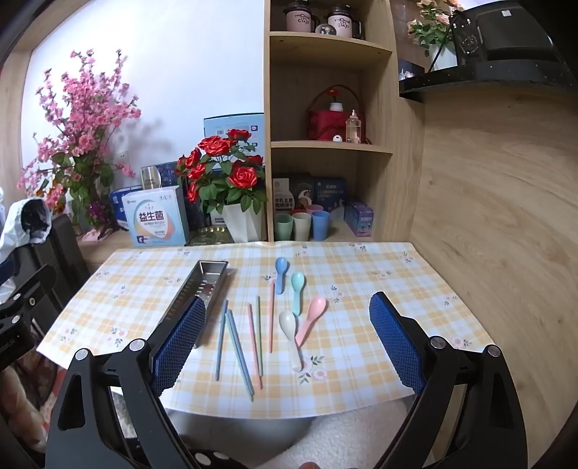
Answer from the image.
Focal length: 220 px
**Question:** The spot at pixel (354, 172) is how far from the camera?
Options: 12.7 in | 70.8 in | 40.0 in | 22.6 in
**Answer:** 40.0 in

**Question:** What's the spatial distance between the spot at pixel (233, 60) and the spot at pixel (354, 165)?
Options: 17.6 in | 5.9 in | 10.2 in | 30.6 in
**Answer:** 30.6 in

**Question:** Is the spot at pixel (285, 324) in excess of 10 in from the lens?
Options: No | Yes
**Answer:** Yes

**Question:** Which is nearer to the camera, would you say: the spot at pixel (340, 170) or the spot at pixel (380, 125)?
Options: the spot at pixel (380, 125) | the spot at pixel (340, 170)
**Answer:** the spot at pixel (380, 125)

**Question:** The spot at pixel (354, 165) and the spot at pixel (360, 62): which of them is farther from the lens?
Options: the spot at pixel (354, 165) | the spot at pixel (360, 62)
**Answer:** the spot at pixel (354, 165)

